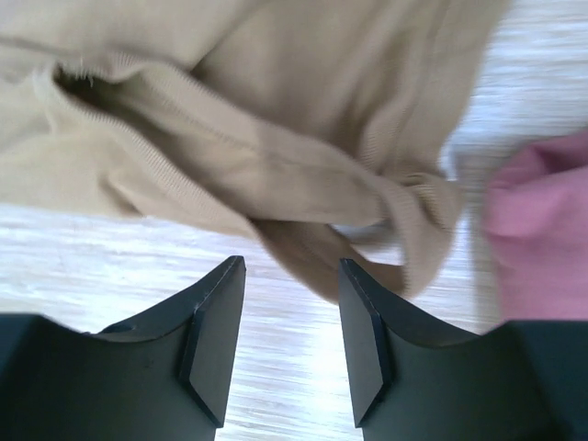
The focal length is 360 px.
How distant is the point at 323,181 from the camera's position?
0.569ft

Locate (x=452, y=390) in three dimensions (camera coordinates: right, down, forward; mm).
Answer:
(22, 24, 49)

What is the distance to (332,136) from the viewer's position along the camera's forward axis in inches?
6.93

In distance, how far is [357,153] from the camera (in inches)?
6.75

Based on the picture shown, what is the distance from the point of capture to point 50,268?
0.25 m

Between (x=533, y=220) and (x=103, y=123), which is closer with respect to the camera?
(x=533, y=220)

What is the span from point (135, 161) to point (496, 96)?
0.17 meters

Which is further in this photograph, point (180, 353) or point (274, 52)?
point (274, 52)

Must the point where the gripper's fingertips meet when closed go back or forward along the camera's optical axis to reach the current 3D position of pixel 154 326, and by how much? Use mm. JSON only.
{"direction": "back", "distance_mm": 77}

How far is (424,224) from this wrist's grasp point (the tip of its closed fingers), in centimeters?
5.9

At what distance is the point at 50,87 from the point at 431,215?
0.18 metres

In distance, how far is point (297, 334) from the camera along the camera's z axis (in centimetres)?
23.5

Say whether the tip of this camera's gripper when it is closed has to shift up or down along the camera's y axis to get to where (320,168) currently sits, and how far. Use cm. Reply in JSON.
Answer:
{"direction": "up", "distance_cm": 4.2}

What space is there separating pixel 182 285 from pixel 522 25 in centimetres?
22.7

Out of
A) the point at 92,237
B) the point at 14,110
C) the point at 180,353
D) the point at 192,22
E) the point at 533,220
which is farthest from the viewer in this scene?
the point at 92,237

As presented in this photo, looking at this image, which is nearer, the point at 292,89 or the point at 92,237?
the point at 292,89

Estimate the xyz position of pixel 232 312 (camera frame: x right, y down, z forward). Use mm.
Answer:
(-21, 32, 124)

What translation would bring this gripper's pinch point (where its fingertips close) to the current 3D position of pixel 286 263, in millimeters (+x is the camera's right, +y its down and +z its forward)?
(-2, 5, 41)

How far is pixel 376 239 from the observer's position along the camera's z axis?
0.20 metres

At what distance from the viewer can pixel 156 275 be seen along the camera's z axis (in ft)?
0.77

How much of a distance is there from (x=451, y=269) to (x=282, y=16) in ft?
0.51

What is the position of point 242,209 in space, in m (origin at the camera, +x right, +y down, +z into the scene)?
(-0.027, -0.005, 0.185)

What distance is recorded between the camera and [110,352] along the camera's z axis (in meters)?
0.05

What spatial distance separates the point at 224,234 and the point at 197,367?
137 millimetres

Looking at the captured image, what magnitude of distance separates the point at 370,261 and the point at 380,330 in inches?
5.02

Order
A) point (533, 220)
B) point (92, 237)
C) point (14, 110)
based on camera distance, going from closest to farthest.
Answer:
1. point (533, 220)
2. point (14, 110)
3. point (92, 237)

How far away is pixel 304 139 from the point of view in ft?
0.53
